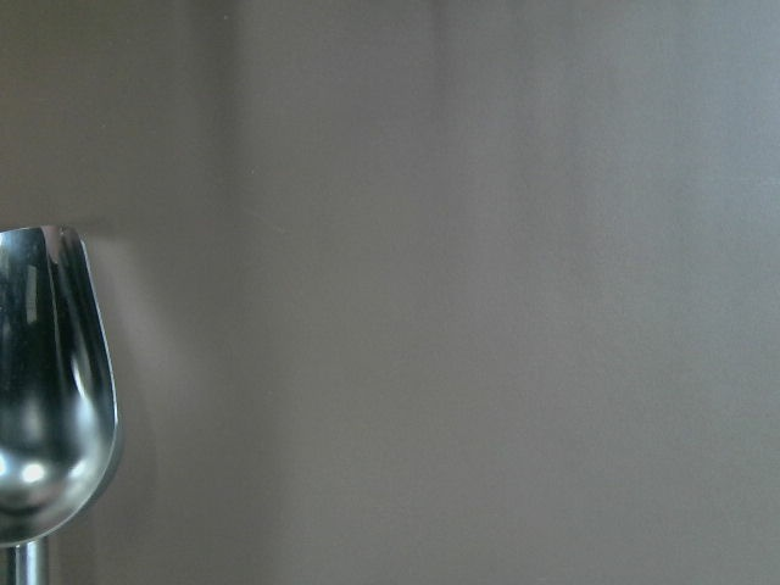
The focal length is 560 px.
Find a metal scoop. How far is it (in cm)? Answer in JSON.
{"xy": [57, 399], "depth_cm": 25.9}
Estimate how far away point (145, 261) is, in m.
0.280
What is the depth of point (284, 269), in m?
0.281
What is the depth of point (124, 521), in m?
0.281
